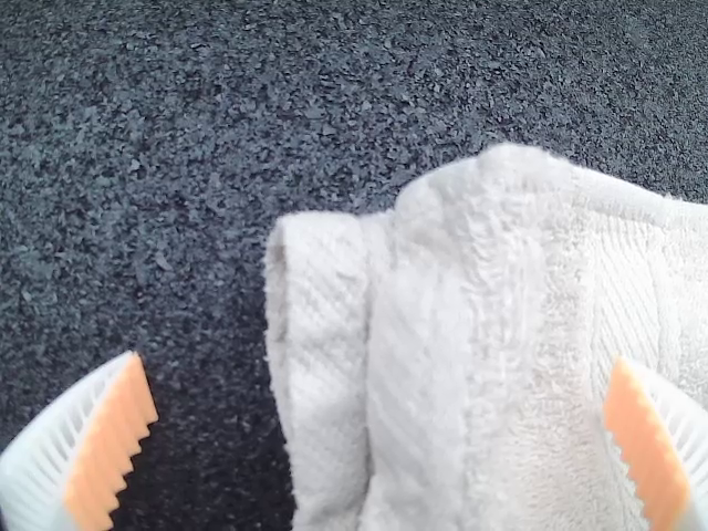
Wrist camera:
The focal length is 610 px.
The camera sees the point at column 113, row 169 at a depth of 11.7 cm.
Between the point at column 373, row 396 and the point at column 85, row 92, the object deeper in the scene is the point at column 85, row 92.
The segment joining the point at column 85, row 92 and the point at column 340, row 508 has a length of 10.5 cm.
